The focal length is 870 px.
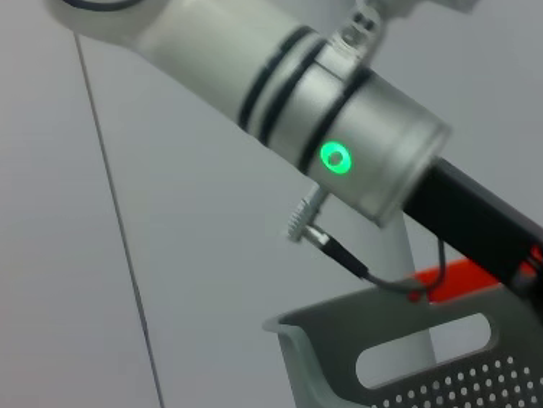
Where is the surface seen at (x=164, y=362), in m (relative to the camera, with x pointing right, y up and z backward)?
(-0.104, -0.155, -0.862)

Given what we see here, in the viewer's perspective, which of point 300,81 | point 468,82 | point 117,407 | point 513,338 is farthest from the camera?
point 117,407

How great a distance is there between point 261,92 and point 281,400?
0.548 m

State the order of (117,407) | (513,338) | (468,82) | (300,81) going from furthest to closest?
1. (117,407)
2. (468,82)
3. (513,338)
4. (300,81)

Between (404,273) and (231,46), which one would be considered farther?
(404,273)

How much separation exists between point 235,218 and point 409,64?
236 mm

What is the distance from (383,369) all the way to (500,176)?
305 millimetres

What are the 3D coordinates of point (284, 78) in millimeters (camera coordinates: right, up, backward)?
(6, 59, -408)

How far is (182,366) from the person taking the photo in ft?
2.845

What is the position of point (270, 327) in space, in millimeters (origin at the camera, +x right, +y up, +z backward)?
(-1, -70, -495)

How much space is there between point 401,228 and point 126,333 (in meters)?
0.315

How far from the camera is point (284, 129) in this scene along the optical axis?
1.363 feet

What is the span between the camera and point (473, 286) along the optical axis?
1.972 feet

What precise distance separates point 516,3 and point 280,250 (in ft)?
1.199

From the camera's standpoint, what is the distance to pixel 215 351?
34.60 inches

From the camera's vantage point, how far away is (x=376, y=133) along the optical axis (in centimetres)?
40.4

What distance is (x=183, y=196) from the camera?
0.873m

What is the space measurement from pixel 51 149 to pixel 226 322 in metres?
0.242

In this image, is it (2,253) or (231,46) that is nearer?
(231,46)

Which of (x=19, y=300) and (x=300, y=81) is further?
(x=19, y=300)

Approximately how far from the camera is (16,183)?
81.8cm

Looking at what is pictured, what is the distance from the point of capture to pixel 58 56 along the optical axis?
83.6 cm

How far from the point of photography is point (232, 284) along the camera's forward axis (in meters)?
0.887
